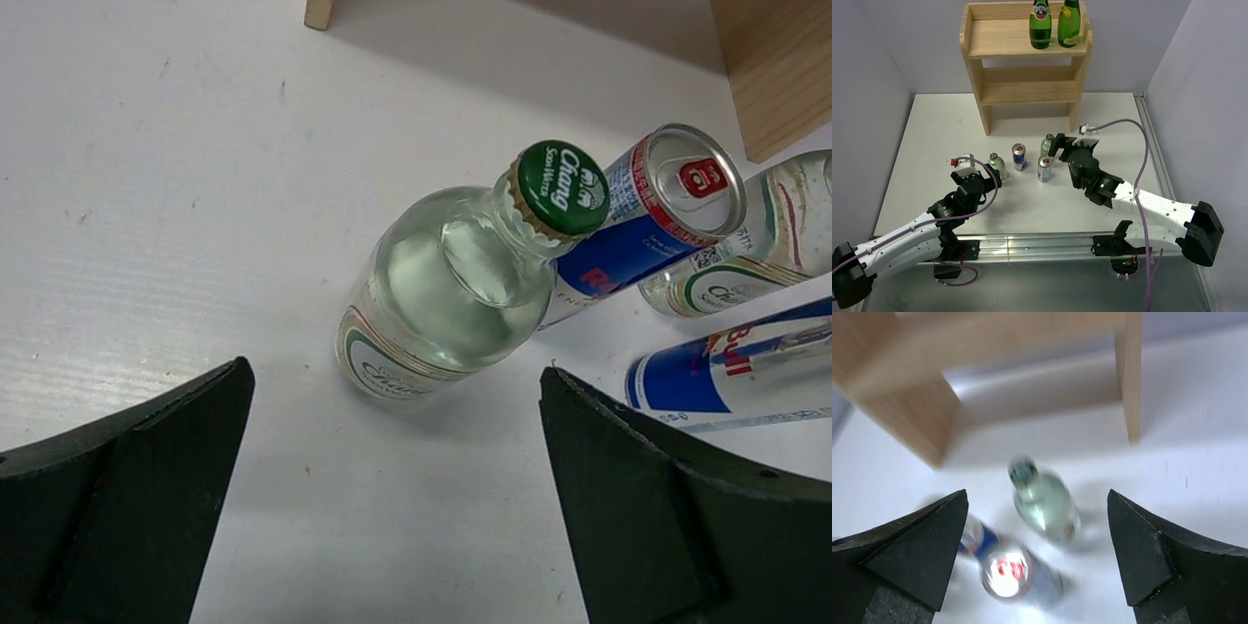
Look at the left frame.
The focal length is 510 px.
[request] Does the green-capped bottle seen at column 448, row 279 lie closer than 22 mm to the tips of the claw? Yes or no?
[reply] No
